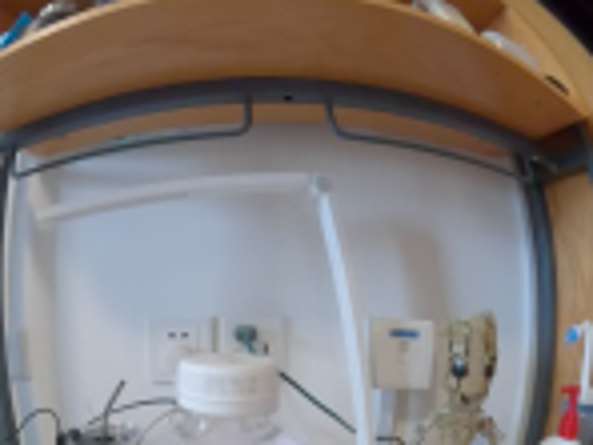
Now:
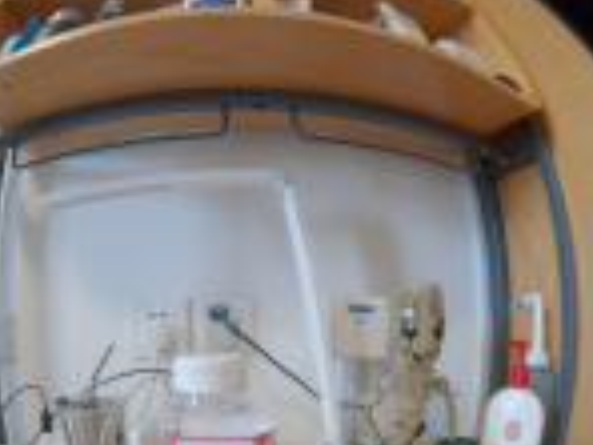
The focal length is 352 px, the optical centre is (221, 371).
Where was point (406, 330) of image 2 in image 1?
[455, 368]
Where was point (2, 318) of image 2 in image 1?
[13, 335]
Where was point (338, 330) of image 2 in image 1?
[378, 357]
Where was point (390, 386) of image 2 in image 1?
[433, 426]
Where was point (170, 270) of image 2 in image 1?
[192, 286]
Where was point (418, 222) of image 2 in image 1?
[465, 232]
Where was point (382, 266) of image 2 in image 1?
[427, 282]
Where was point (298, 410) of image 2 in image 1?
[331, 441]
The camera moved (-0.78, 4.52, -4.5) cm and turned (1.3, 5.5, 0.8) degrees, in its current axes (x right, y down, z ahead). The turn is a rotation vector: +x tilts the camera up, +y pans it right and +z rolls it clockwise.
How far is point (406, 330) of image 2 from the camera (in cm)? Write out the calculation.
Same point in image 1: (455, 368)
Lens distortion: too large to triangulate
Depth: about 34.3 cm
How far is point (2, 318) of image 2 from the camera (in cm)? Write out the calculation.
Same point in image 1: (13, 335)
Lens distortion: too large to triangulate
Depth: about 48.6 cm
